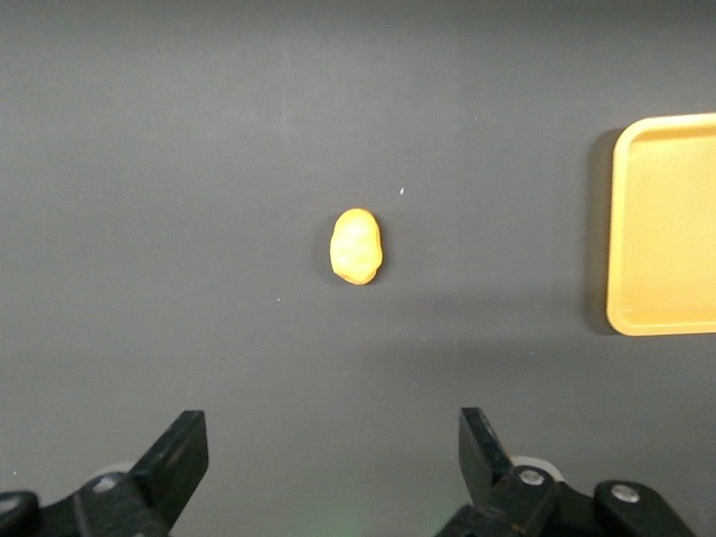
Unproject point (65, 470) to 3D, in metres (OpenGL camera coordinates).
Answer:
(-0.456, -0.304, -0.662)

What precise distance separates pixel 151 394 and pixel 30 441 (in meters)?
0.21

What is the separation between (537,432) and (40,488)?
2.485ft

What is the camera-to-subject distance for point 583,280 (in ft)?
1.85

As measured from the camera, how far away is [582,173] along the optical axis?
53.7 cm

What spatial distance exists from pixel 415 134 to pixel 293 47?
0.600 ft

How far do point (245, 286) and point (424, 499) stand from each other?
406mm

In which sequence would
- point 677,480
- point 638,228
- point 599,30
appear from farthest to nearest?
point 677,480 > point 638,228 > point 599,30

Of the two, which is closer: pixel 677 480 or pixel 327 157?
pixel 327 157

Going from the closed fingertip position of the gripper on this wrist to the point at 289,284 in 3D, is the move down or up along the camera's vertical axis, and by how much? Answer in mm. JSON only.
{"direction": "up", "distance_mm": 47}

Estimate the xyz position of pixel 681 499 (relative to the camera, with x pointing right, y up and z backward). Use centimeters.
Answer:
(45.7, -32.3, -61.4)

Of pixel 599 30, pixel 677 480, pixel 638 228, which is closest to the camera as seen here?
pixel 599 30

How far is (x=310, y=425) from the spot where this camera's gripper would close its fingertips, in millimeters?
491

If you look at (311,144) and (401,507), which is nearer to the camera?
(311,144)

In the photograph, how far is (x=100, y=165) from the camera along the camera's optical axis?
1.861 feet

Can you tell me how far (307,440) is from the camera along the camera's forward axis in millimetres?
629

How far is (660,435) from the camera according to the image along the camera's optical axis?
0.60 m

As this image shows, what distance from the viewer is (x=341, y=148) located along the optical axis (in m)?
0.55

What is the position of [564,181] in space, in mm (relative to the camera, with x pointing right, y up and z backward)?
(254, 115, -540)

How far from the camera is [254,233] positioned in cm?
57.5

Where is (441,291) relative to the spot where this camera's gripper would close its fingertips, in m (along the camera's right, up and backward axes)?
(0.116, 0.038, -0.412)

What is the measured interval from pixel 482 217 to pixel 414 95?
0.571 ft

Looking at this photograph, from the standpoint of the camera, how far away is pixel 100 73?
544mm

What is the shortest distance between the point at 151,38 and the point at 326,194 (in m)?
0.29

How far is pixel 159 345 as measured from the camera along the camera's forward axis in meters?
0.61

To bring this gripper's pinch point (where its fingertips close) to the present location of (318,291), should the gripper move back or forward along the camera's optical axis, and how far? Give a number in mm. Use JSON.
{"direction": "forward", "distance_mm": 422}
